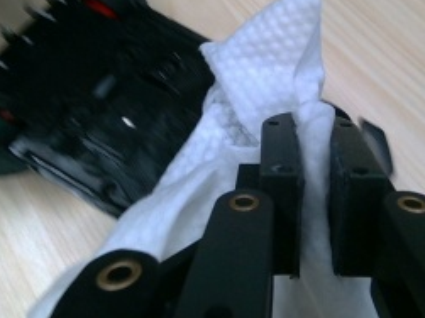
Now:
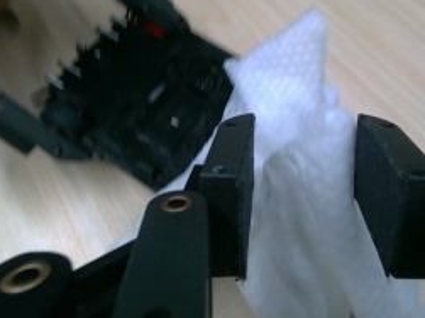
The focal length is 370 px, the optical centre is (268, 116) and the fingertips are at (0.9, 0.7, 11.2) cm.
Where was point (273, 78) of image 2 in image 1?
[262, 68]
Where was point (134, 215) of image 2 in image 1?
[92, 236]
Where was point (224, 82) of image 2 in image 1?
[190, 70]
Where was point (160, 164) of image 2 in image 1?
[111, 176]
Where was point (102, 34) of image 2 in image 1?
[35, 13]
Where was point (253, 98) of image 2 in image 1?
[239, 94]
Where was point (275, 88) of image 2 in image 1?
[264, 81]
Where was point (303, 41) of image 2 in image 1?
[296, 20]
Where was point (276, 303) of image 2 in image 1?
out of view
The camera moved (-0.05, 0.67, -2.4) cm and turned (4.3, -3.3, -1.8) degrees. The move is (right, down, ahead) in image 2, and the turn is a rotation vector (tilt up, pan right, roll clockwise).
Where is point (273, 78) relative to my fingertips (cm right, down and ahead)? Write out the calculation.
Match in image 1: (262, 68)
Lens distortion: small
Without the rotation = (262, 68) rotated by (-4.3, 3.3, 1.8) degrees = (284, 96)
Disparity in y = 96 - 78 = 18 px
Pixels from centre = 96 - 116 = -20 px
Depth = (focal length * move down - pixels from centre * move ahead) / disparity = (370 * 0.67 - (-20) * (-2.4)) / 18 = (247.9 - 48) / 18 = 199.9 / 18 = 11.1 cm
Right of the camera = (x - centre x) * depth / focal length = (273 - 268) * 11.1 / 370 = 0.1 cm
Down from the camera = (y - centre y) * depth / focal length = (78 - 116) * 11.1 / 370 = -1.1 cm
From the fingertips = (right, down, depth) - fingertips = (0.1, -1.1, 11.1) - (0.9, 0.7, 11.2) = (-0.8, -1.8, -0.1) cm
Between the fingers? maybe
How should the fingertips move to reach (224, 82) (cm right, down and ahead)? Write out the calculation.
Match in image 1: (190, 70)
Lens distortion: small
Without the rotation = (190, 70) rotated by (-4.3, 3.3, 1.8) degrees = (213, 96)
Disparity in y = 96 - 82 = 14 px
Pixels from centre = 96 - 116 = -20 px
Depth = (focal length * move down - pixels from centre * move ahead) / disparity = (370 * 0.67 - (-20) * (-2.4)) / 14 = (247.9 - 48) / 14 = 199.9 / 14 = 14.3 cm
Right of the camera = (x - centre x) * depth / focal length = (224 - 268) * 14.3 / 370 = -1.7 cm
Down from the camera = (y - centre y) * depth / focal length = (82 - 116) * 14.3 / 370 = -1.3 cm
From the fingertips = (right, down, depth) - fingertips = (-1.7, -1.3, 14.3) - (0.9, 0.7, 11.2) = (-2.6, -2.0, 3.1) cm
Between the fingers? no
